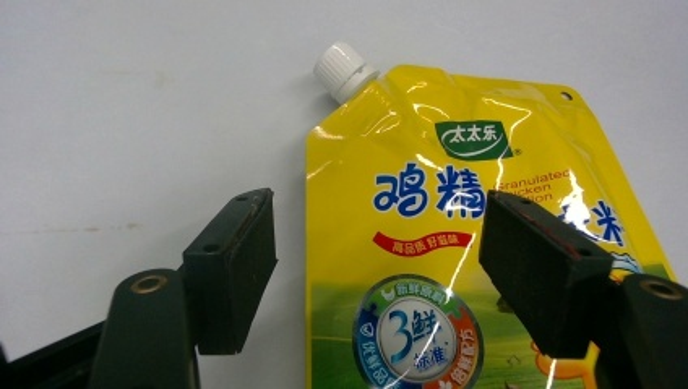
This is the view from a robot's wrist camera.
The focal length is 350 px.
Q: Can the camera see the pouch right now? Reply YES or NO.
A: YES.
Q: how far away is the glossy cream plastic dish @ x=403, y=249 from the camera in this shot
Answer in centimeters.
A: Not in the image.
